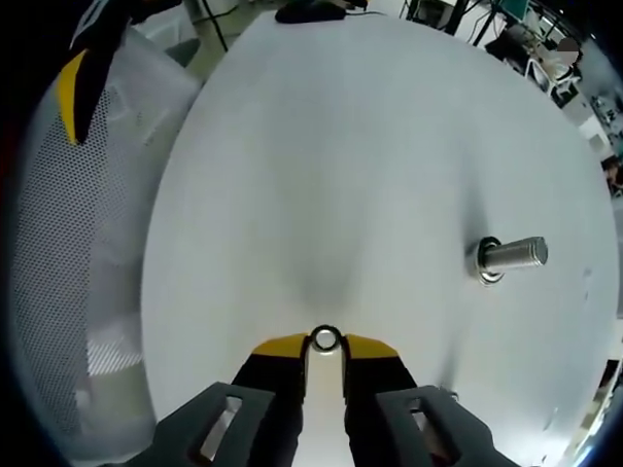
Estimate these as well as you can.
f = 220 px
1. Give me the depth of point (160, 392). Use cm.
I'd say 12.2 cm.
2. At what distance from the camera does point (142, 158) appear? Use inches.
Depth: 6.6 in.
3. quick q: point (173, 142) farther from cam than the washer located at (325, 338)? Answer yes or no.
yes
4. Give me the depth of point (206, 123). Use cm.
17.6 cm or so.
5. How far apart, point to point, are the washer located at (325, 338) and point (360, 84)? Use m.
It's about 0.227 m.
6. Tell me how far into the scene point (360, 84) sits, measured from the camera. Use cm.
It's roughly 18.0 cm from the lens.
